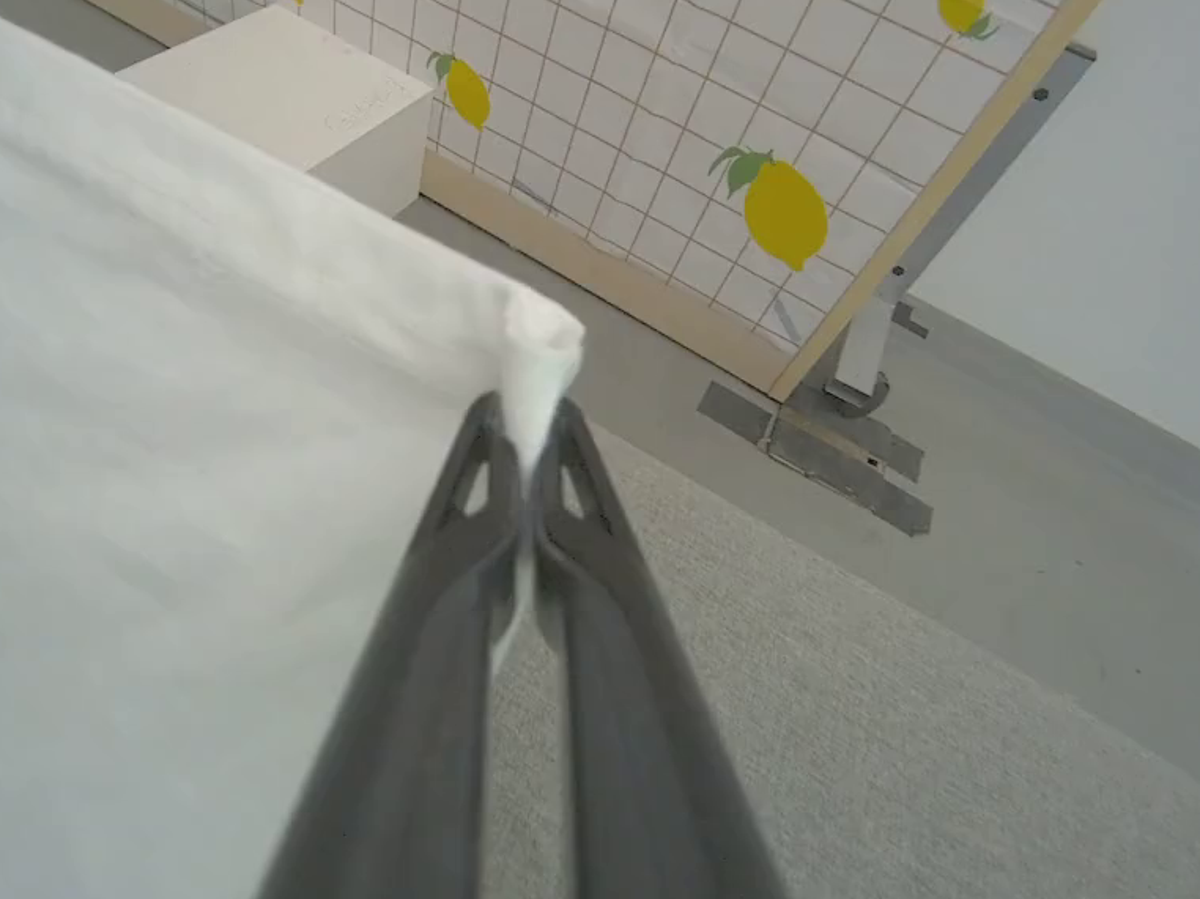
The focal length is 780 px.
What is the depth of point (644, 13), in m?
0.666
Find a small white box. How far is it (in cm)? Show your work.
Position in the image: (265, 76)
Edge pixels: (194, 39), (422, 156)
Size in pixels = √((422 − 194)² + (156 − 39)²) = 256 px
Physical size ≈ 26.5 cm
Depth = focal length × physical size / size in pixels = 780 × 26.5 / 256 = 80.7 cm
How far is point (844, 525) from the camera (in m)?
0.759
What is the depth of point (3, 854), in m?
0.158
